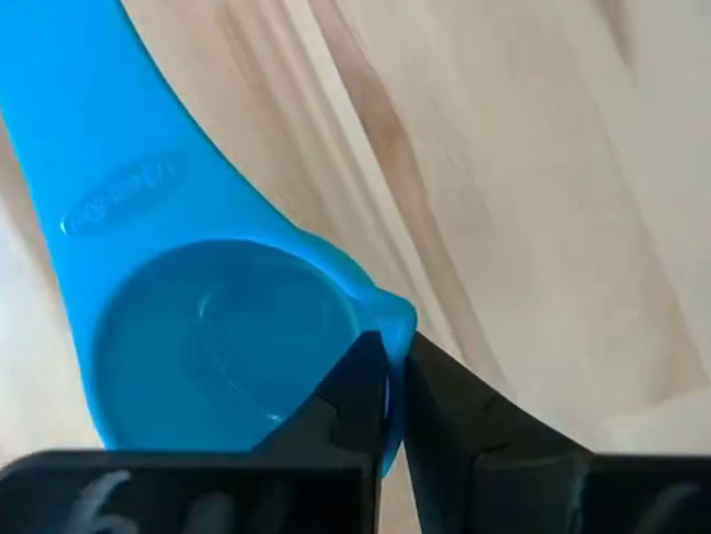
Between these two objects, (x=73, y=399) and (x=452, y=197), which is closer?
(x=452, y=197)

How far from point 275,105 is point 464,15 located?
88 millimetres

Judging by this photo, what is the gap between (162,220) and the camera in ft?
0.320

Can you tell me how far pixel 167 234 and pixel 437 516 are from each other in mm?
71

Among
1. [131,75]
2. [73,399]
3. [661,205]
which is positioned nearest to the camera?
[131,75]

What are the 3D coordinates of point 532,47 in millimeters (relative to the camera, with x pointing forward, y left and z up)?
(200, -72, 89)

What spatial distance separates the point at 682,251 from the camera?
0.655 feet

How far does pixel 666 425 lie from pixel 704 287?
0.198 ft

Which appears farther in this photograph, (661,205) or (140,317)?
(661,205)

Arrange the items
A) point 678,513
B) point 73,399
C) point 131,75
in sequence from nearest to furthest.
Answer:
point 678,513 → point 131,75 → point 73,399

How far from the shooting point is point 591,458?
3.6 cm

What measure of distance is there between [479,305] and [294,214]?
9.1 cm

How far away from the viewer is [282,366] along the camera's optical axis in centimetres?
12.3

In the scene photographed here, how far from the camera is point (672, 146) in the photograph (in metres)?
0.196

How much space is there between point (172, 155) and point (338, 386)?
0.055 m

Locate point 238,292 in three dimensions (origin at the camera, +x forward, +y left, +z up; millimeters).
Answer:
(121, 29, -6)

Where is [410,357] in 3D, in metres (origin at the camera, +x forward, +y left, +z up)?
(0.091, -0.010, -0.017)

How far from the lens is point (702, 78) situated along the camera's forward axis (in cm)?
19.2

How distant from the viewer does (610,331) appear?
207 millimetres

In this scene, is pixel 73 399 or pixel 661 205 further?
pixel 73 399

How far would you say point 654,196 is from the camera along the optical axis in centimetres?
19.9

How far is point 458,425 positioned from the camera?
2.58 inches

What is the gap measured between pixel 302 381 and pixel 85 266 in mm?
56
